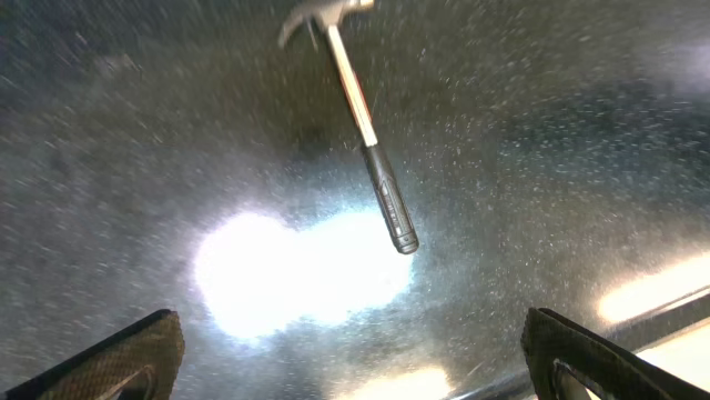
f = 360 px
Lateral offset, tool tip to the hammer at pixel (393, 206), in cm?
right: 2.6 cm
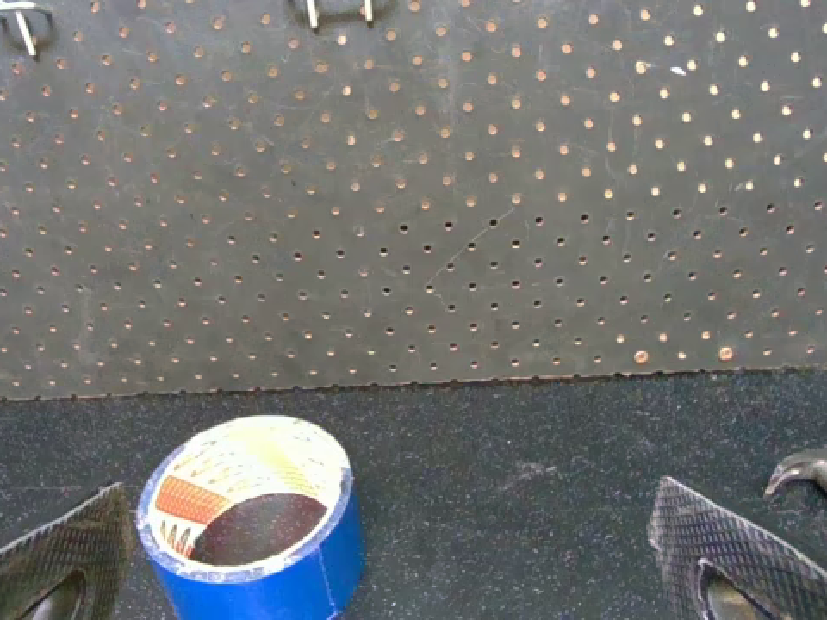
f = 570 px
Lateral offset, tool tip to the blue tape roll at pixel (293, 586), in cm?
left: 4.0 cm
